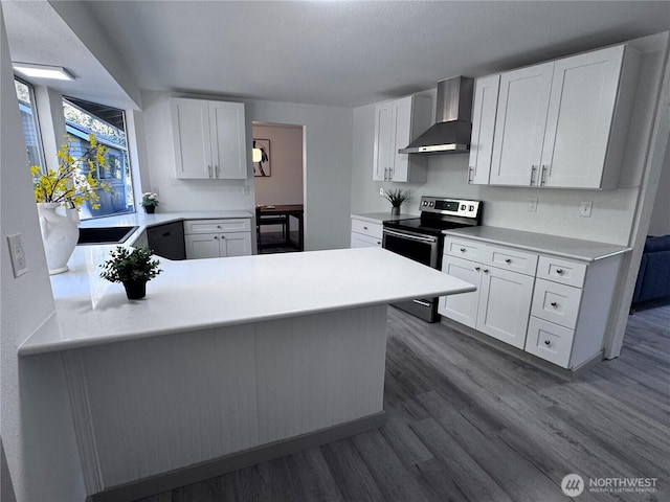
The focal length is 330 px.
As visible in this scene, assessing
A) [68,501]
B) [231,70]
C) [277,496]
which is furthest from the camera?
[231,70]

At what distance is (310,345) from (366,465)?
0.67 m

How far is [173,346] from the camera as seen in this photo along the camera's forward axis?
139 cm

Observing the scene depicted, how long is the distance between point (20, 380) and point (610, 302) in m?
3.42

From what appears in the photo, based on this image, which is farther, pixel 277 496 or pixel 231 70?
pixel 231 70

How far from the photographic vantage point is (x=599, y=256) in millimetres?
2180

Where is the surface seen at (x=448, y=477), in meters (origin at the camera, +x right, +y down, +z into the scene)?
(0.55, 1.10, 1.61)

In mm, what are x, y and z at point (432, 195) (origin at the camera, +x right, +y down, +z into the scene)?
(1162, -665, 3963)

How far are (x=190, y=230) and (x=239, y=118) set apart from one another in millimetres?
1531

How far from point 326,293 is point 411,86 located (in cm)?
318

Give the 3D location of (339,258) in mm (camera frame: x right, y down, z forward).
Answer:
(29, 48, 2027)

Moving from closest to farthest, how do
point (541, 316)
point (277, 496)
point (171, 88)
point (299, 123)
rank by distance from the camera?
point (277, 496)
point (541, 316)
point (171, 88)
point (299, 123)

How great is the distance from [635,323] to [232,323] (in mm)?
4118

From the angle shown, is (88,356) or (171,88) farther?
(171,88)

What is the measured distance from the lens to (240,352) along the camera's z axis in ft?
4.93

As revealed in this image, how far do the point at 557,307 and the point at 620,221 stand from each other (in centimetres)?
81

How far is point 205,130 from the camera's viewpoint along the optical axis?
13.4 ft

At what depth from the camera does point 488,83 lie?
292 cm

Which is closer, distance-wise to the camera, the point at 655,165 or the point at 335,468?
the point at 335,468

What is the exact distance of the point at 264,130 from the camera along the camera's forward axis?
289 inches

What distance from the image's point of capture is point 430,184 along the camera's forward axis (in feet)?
13.1

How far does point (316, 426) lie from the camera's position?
5.78ft

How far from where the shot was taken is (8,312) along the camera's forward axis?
3.05 feet
